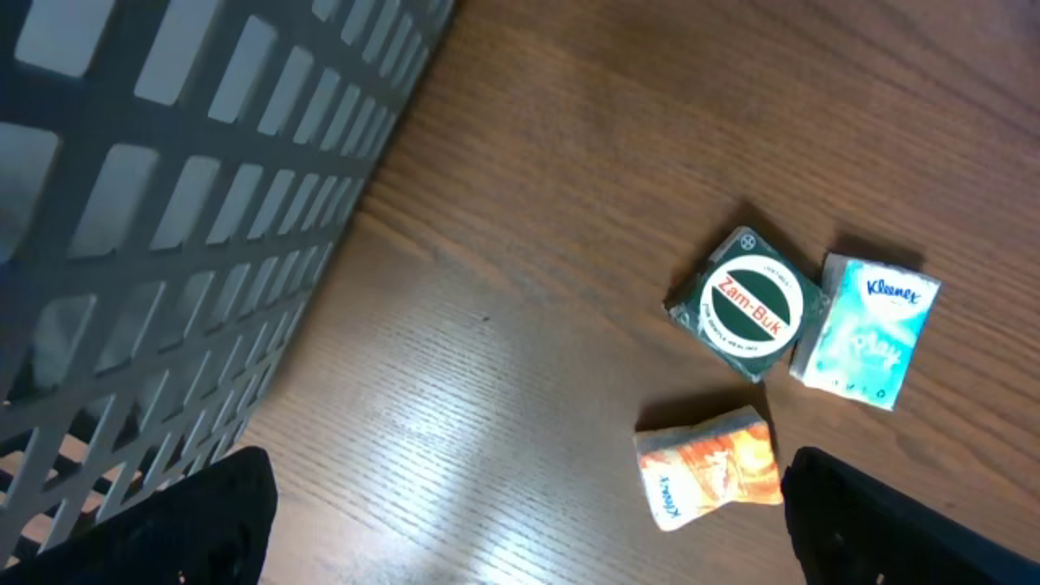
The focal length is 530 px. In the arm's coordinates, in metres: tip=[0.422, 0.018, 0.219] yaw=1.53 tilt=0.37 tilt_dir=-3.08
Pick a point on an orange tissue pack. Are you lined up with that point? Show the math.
Orange tissue pack: pixel (707, 465)
Where the gripper would land: (536, 315)
Offset right in the image ≈ 0.095 m
Offset up in the image ≈ -0.076 m
Image right, in the arm's axes = (cos(yaw), sin(yaw)) = (cos(1.53), sin(1.53)) = (0.041, 0.999)
Image up, in the arm's axes = (-sin(yaw), cos(yaw)) = (-0.999, 0.041)
Move = offset right · image right + offset up · image up = 0.095 · (0.041, 0.999) + (-0.076) · (-0.999, 0.041) = (0.080, 0.092) m
Goal = tip + move = (0.422, 0.018) + (0.080, 0.092) = (0.502, 0.110) m
Length of the move = √(0.080² + 0.092²) = 0.122 m
Lined up (within 0.02 m)? 0.122 ≥ 0.02, so no
